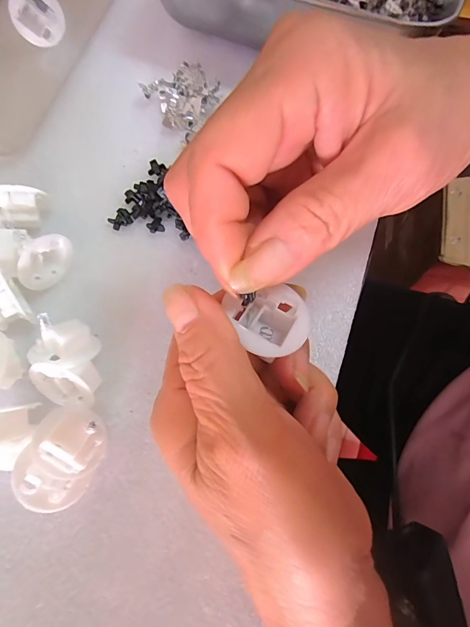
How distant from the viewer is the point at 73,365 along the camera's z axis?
0.580 feet

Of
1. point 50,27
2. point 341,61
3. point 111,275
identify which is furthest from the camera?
point 50,27

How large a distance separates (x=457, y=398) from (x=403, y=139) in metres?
0.267

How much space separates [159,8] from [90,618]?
0.356 meters

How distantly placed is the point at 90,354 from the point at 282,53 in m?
0.150

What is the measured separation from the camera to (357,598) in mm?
111

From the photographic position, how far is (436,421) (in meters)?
0.299

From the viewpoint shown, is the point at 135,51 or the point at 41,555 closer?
the point at 41,555

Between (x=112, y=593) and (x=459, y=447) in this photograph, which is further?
(x=459, y=447)

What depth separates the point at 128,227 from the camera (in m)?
0.225

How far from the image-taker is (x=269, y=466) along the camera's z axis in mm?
103

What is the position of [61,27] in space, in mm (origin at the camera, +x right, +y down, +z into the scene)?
(-121, -199, 266)

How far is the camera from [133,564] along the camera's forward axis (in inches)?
6.69

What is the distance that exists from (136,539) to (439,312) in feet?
1.259

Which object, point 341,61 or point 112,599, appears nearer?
point 341,61

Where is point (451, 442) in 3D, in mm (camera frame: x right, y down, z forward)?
(164, 97, 277)

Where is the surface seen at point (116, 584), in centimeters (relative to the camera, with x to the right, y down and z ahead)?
(-5.4, 12.3, 16.8)

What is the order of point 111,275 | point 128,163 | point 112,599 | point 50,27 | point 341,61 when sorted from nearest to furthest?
point 341,61
point 112,599
point 111,275
point 128,163
point 50,27

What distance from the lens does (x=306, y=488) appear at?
10.5 centimetres

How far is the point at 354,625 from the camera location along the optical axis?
0.352 ft

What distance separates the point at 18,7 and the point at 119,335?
0.237 meters

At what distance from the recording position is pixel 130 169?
0.238 m

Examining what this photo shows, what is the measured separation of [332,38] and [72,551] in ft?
0.729
